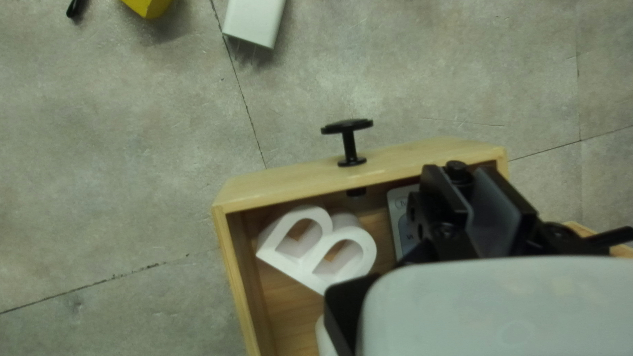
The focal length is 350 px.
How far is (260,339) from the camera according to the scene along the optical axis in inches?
7.91

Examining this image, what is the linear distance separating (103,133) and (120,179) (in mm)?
40

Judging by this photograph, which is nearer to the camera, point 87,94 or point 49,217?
point 87,94

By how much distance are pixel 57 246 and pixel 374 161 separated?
0.29 m

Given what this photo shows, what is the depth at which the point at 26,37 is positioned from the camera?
26.6cm

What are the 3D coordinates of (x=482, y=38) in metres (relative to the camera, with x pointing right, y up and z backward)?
(0.146, 0.124, -0.311)

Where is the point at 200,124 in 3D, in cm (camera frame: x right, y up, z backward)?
(-9.8, 4.6, -29.9)

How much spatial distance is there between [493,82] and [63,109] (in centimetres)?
36.9

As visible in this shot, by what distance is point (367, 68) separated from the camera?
305mm

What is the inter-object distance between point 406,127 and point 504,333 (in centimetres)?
27.4

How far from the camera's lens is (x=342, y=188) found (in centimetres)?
17.7

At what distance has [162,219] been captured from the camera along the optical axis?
0.32 metres

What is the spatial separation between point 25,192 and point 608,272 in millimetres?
379

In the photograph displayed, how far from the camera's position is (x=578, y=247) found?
10.5 cm

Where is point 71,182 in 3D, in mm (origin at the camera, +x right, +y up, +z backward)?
(-208, -3, -299)

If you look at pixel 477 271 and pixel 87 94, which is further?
pixel 87 94

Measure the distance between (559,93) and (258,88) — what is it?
281mm

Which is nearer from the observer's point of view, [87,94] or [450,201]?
[450,201]

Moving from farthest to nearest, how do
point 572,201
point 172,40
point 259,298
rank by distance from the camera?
1. point 572,201
2. point 172,40
3. point 259,298

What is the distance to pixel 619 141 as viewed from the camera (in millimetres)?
357

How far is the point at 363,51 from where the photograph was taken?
0.30m

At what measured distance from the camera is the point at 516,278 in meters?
0.08

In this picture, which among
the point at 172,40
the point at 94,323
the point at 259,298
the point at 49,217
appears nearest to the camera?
the point at 259,298
